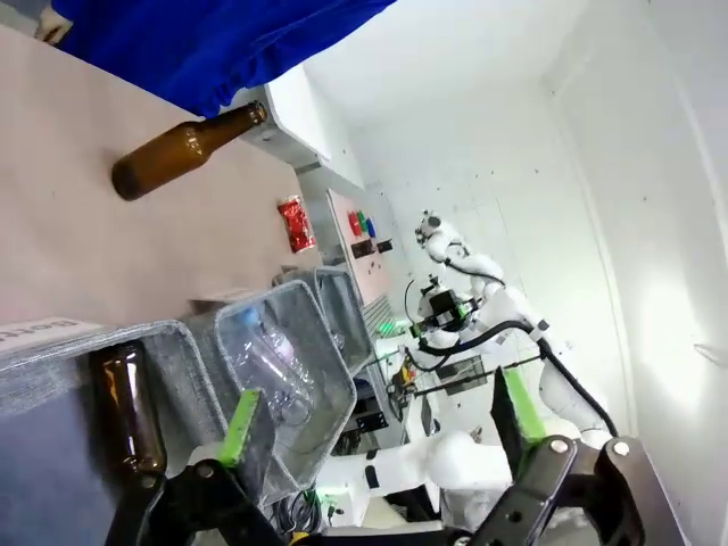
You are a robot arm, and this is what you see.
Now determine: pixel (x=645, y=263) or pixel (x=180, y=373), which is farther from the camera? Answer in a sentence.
Pixel (x=645, y=263) is further away.

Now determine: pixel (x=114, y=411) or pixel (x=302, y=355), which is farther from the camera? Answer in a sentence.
Pixel (x=302, y=355) is further away.

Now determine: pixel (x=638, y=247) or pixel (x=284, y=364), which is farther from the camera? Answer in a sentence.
Pixel (x=638, y=247) is further away.

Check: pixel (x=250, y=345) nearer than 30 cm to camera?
no

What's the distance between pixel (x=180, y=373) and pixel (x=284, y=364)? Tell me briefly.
Best guess: 26.9 cm.

